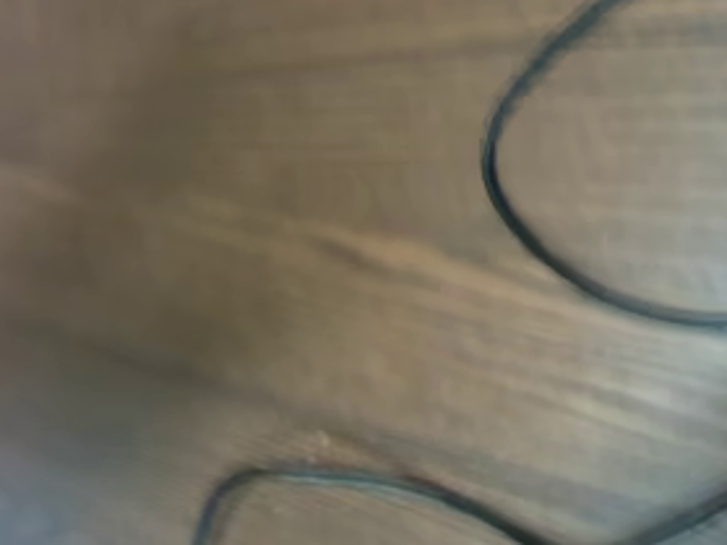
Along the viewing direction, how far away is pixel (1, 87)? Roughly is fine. about 48 cm
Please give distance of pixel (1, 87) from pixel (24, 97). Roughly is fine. about 2 cm
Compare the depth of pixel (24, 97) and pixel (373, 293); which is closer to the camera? pixel (373, 293)
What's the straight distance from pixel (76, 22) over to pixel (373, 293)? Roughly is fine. about 22 cm
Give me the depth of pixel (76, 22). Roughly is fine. about 45 cm
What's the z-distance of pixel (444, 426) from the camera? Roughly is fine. about 32 cm
